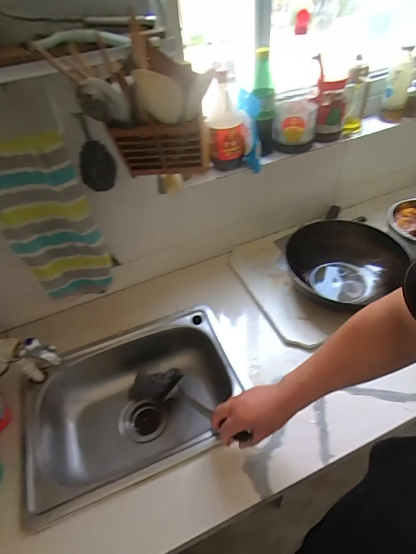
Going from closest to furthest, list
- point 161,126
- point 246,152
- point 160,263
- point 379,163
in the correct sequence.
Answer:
point 161,126, point 246,152, point 160,263, point 379,163

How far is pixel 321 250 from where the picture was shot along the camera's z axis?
2.964 ft

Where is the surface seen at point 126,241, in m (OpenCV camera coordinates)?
(-0.198, -0.086, 0.837)

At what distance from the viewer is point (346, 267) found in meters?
0.918

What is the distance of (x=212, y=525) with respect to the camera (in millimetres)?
568

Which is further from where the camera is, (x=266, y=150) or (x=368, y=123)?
(x=368, y=123)

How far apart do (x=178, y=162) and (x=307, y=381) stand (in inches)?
16.39

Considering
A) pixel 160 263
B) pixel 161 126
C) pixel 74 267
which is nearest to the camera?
pixel 161 126

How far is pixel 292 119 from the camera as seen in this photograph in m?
0.875

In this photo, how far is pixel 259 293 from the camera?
889 millimetres

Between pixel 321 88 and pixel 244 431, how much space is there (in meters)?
0.822

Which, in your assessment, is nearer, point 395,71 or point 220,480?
point 220,480

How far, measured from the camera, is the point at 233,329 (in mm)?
1334

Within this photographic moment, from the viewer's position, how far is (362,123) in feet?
3.387

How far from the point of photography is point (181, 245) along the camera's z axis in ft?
3.070

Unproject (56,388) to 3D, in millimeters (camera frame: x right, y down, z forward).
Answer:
(-353, 258, 803)

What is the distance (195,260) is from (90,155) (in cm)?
48.9

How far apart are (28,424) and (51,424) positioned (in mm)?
49

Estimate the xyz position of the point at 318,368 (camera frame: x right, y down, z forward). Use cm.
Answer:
(16.2, 13.3, 50.2)

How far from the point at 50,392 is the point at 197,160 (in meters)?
0.612

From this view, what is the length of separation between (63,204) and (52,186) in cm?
3.6

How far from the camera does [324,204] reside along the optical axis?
3.564ft

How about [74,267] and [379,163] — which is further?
[379,163]
